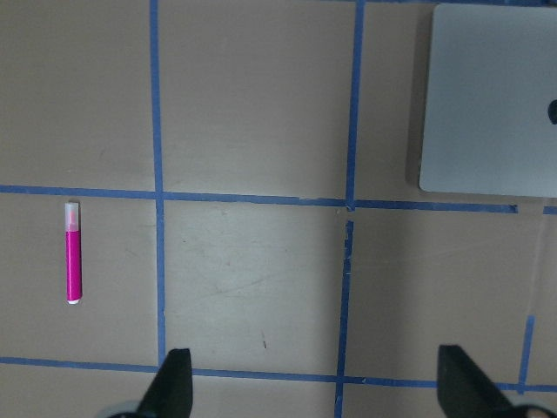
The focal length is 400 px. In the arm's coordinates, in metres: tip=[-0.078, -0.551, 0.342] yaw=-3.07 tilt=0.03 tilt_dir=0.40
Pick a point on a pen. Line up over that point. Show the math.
Pen: pixel (72, 208)
Going straight down, the gripper lands at: (299, 222)
Offset right in the image ≈ -0.286 m
Offset up in the image ≈ 0.025 m
Image right, in the arm's axes = (cos(yaw), sin(yaw)) = (cos(-3.07), sin(-3.07)) = (-0.997, -0.072)
Image up, in the arm's axes = (-sin(yaw), cos(yaw)) = (0.072, -0.997)
Move = offset right · image right + offset up · image up = -0.286 · (-0.997, -0.072) + 0.025 · (0.072, -0.997) = (0.287, -0.004) m
Target = tip + move = (-0.078, -0.551) + (0.287, -0.004) = (0.209, -0.555) m
Length of the move = √(0.287² + (-0.004)²) = 0.287 m
Lined up before moving (within 0.02 m)? 0.287 ≥ 0.02, so no
